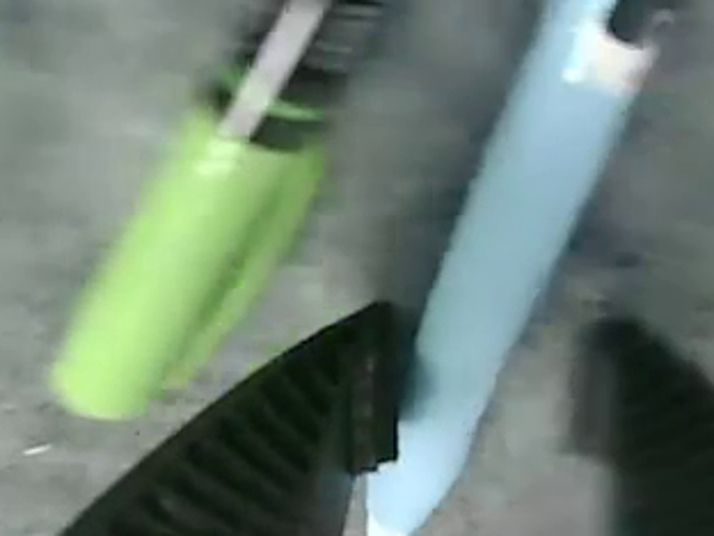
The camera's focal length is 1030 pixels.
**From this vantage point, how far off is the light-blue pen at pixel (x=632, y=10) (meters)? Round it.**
Approximately 0.09 m.

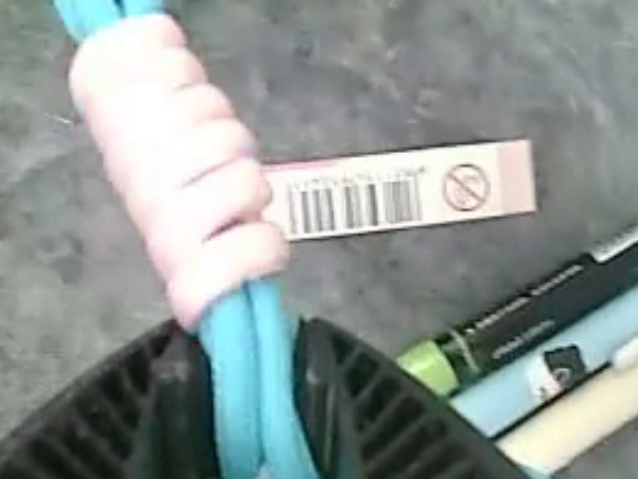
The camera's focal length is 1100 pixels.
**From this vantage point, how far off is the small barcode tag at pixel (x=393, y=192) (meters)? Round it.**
Approximately 0.23 m.

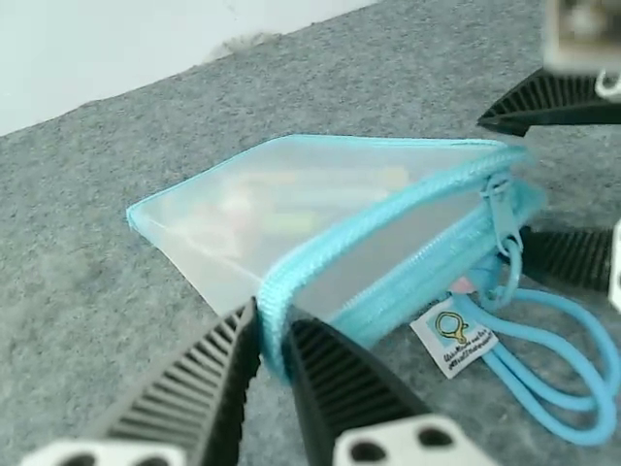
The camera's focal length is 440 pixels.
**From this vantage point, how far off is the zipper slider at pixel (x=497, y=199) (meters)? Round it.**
Approximately 0.14 m.

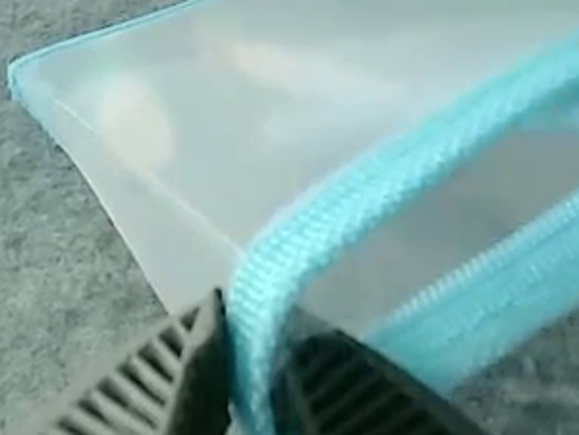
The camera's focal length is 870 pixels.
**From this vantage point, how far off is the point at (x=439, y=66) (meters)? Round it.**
Approximately 0.25 m.

